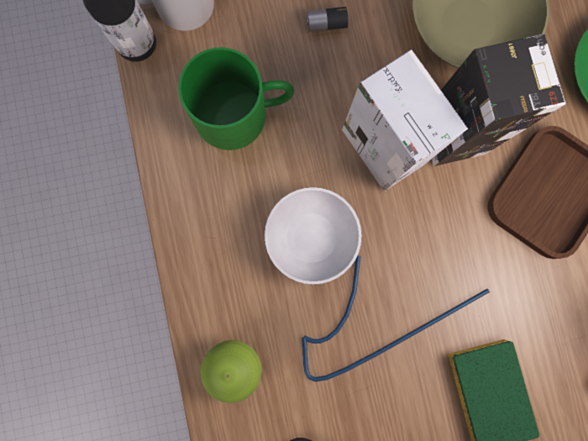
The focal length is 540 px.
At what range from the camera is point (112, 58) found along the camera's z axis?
51.82 inches

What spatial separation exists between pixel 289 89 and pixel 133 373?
873 mm

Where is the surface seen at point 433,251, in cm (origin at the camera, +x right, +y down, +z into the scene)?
(17.5, 3.9, 67.2)

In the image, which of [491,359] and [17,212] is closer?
[491,359]

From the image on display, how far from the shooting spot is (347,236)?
0.655 m

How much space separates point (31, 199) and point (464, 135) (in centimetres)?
107.2

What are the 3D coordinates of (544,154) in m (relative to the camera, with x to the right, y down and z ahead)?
(0.321, -0.085, 0.684)

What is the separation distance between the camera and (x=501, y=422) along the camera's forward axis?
0.627 meters

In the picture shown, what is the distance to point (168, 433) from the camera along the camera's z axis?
122.2 cm

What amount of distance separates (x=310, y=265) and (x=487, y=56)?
1.014ft

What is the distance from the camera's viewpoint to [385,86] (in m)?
0.520

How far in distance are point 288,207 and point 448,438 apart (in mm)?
338

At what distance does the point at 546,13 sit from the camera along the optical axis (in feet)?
2.158

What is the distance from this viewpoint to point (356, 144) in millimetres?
663

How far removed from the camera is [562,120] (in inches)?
27.28
